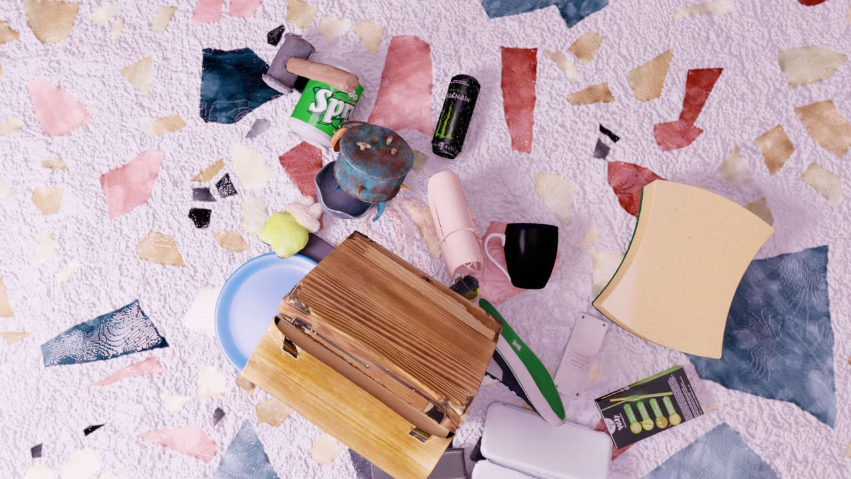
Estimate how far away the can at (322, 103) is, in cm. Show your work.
Opposite edges: (346, 65), (307, 142)
Actual size across the view ≈ 14.6 cm
Size in the image = √((346 − 307)² + (142 − 65)²) = 86 px
Focal length ≈ 610 px
Depth = focal length × actual size ÷ size in the image = 610 × 14.6 ÷ 86 = 103.6 cm
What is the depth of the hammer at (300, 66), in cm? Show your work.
Opposite edges: (280, 46), (352, 92)
Actual size across the view ≈ 13.2 cm
Size in the image = √((352 − 280)² + (92 − 46)²) = 85 px
Depth = focal length × actual size ÷ size in the image = 610 × 13.2 ÷ 85 = 94.7 cm
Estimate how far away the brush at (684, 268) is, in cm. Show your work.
Opposite edges: (714, 193), (651, 342)
Actual size across the view ≈ 25.8 cm
Size in the image = √((714 − 651)² + (342 − 193)²) = 162 px
Depth = focal length × actual size ÷ size in the image = 610 × 25.8 ÷ 162 = 97.1 cm
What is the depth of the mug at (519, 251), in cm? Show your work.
Opposite edges: (483, 246), (558, 246)
Actual size across the view ≈ 12.1 cm
Size in the image = 558 − 483 = 75 px
Depth = focal length × actual size ÷ size in the image = 610 × 12.1 ÷ 75 = 98.4 cm
